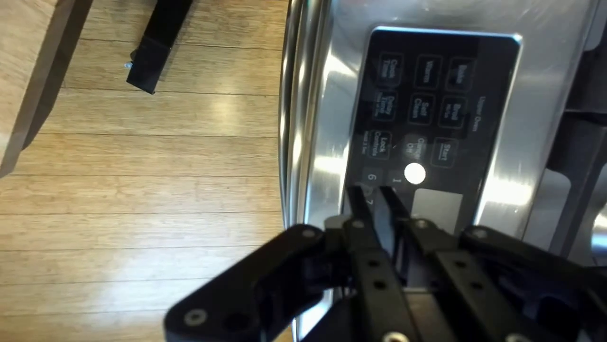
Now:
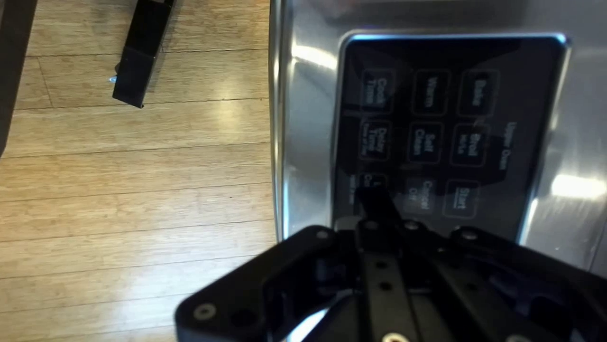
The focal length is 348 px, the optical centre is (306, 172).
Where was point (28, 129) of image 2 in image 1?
hidden
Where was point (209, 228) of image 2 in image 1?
[204, 216]
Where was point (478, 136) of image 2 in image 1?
[459, 105]
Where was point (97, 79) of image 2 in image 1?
[111, 63]
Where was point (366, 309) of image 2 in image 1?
on the gripper
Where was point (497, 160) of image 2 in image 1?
[471, 124]
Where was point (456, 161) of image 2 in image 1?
[442, 123]
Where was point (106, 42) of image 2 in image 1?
[123, 30]
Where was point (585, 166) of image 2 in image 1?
[530, 130]
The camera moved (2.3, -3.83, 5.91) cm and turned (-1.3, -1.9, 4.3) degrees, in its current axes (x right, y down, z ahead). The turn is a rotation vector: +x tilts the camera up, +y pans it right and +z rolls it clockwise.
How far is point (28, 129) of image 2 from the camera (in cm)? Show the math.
In image 1: hidden, so can't triangulate
Depth by eye ≈ 97.4 cm
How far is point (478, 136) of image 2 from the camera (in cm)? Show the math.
In image 1: (459, 105)
Lens distortion: small
Corrected for the turn = (459, 105) rotated by (1.3, 1.9, -4.3) degrees = (468, 84)
Parallax in y = 84 - 136 = -52 px
Pixels from centre = 84 - 172 = -88 px
Depth = (focal length × move down - pixels from centre × move ahead) / parallax = (348 × (-3.83) - (-88) × 5.91) / (-52) = (-1332.84 - (-520.08)) / (-52) = -812.76 / (-52) = 15.6 cm
